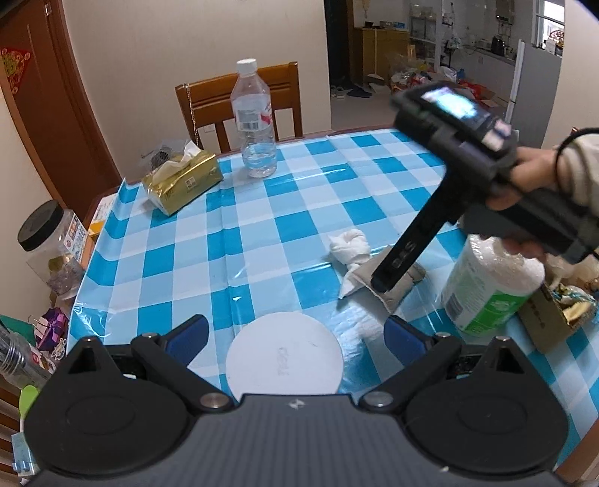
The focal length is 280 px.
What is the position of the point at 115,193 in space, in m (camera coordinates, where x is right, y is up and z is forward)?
(-0.406, 0.128, 0.519)

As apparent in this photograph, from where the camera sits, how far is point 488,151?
0.141m

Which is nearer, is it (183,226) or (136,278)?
(136,278)

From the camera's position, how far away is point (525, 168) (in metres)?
0.131

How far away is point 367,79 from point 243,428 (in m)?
3.888

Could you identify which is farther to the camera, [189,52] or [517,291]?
[189,52]

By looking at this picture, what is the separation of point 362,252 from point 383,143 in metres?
0.352

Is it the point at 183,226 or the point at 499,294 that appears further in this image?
the point at 183,226

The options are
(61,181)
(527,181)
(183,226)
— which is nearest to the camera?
(527,181)

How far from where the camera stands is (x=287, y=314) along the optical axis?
236 mm

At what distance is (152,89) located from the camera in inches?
57.57

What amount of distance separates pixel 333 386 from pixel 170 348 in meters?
0.137

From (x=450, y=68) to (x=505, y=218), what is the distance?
4380mm

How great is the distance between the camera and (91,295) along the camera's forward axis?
0.323 m

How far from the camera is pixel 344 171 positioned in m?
0.492

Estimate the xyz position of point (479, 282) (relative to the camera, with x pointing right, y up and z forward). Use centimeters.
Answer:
(17.4, -3.0, 22.4)

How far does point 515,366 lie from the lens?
63 millimetres

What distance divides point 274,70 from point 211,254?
0.646m

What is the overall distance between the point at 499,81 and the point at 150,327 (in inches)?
179.10

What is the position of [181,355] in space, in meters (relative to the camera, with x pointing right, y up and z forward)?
(-0.049, -0.044, 0.105)

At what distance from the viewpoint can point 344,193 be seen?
0.448m

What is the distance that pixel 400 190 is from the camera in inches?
17.47

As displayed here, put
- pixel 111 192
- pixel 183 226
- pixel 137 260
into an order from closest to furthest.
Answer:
1. pixel 137 260
2. pixel 183 226
3. pixel 111 192
